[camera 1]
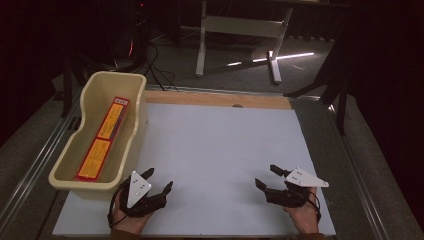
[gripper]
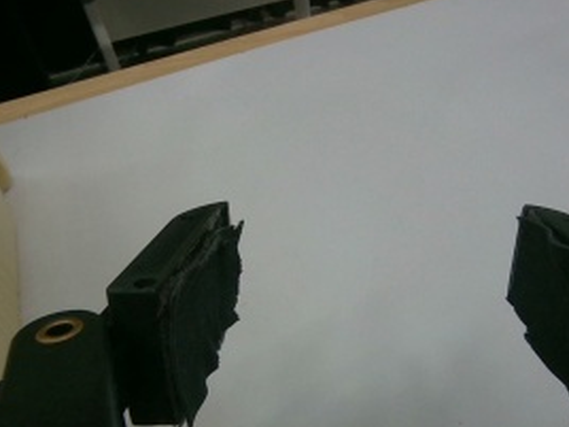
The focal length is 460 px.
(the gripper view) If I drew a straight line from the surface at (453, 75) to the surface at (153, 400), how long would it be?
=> roughly 0.372 metres
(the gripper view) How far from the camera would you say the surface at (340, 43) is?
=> roughly 0.454 metres
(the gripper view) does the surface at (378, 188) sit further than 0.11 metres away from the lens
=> yep
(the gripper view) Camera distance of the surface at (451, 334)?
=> roughly 0.196 metres
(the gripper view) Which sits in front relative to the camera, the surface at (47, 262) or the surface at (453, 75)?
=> the surface at (47, 262)
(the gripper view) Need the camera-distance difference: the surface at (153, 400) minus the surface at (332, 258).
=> roughly -0.165 metres
